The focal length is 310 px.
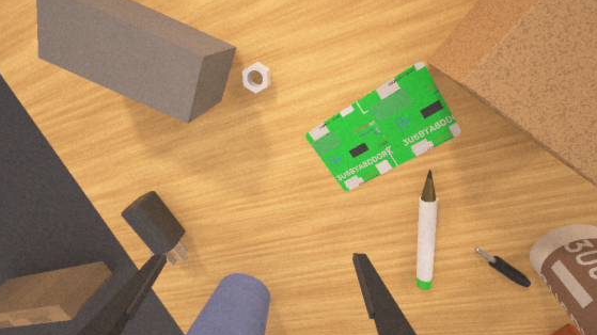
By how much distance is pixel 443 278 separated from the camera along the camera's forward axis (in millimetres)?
251

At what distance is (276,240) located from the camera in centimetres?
26.1

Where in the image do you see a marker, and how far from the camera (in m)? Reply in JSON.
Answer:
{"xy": [426, 234], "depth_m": 0.221}

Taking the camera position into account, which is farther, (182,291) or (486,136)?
(182,291)

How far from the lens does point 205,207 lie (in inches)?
10.12

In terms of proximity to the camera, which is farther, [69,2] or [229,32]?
[229,32]

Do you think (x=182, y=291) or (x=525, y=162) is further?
(x=182, y=291)

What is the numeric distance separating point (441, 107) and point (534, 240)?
125mm

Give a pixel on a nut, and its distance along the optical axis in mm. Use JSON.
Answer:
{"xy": [249, 81], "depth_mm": 198}

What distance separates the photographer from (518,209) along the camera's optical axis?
21.5cm

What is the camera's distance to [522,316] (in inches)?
10.06

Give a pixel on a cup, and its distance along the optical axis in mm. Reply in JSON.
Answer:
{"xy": [229, 324], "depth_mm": 232}

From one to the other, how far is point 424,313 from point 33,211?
1.731 metres

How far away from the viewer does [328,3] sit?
17.7cm

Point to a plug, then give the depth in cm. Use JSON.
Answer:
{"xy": [156, 226], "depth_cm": 24.1}

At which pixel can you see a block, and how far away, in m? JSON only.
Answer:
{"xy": [131, 49], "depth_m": 0.155}

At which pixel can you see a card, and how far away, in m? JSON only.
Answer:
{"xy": [385, 128], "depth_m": 0.203}

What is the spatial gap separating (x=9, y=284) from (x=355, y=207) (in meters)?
2.155

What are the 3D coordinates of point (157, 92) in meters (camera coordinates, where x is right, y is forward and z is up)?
(-0.076, 0.163, 0.040)

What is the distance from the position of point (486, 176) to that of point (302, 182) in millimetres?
125

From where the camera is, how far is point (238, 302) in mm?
253

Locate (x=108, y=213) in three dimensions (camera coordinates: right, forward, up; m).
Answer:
(-0.176, 0.278, -0.043)

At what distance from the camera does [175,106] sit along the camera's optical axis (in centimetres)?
16.5
